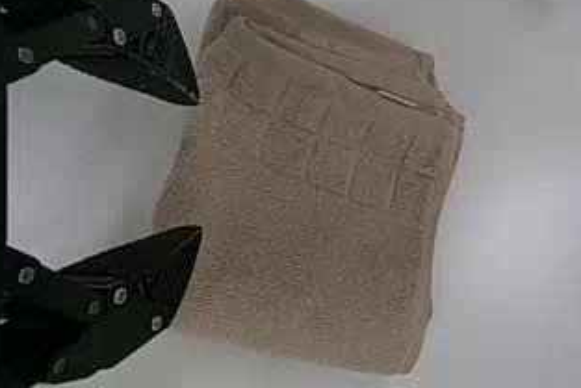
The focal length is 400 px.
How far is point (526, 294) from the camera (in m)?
0.333
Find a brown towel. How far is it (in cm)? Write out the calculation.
Pixel: (301, 164)
Endpoints: (269, 350), (357, 28)
Span in pixels = sqrt((357 - 269)**2 + (350 - 28)**2) = 334 px
True span ~ 20.9 cm
Distance from the camera = focal length * true span / span in pixels = 400 * 20.9 / 334 = 25.0 cm
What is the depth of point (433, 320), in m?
0.300
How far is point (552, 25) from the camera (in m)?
0.379
